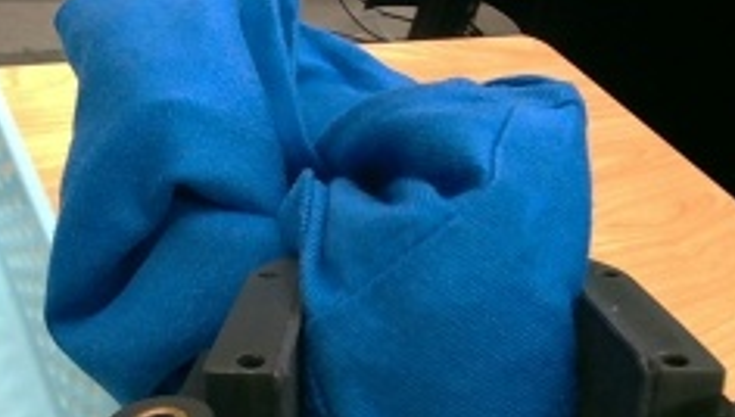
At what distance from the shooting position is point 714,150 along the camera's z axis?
1113mm

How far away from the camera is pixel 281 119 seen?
10.5cm

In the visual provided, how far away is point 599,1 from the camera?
132.7 centimetres

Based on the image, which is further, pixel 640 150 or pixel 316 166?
pixel 640 150

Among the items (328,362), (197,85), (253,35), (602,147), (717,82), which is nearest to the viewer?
(328,362)

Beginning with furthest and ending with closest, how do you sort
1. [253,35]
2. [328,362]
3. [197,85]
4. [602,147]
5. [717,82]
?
[717,82]
[602,147]
[253,35]
[197,85]
[328,362]

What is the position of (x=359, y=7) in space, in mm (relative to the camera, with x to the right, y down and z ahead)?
(-22, -543, 1899)

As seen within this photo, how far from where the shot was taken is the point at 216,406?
69mm

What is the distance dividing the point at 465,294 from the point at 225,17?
0.232 ft

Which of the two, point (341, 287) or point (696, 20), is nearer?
point (341, 287)

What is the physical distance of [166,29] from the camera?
115 millimetres

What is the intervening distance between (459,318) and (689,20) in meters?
1.223

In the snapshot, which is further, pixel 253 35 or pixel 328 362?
pixel 253 35

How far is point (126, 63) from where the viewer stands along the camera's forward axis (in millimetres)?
108

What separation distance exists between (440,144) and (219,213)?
0.107 feet

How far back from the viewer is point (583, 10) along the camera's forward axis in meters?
1.370

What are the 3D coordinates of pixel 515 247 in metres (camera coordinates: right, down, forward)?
(0.018, 0.005, 0.083)

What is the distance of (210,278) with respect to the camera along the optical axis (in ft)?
0.307

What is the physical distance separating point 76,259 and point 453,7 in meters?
1.597

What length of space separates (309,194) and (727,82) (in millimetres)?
1169

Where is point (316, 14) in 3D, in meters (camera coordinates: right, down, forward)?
(-0.135, -0.506, 1.824)

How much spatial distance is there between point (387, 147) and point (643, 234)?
1.437 feet

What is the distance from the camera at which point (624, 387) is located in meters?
0.076
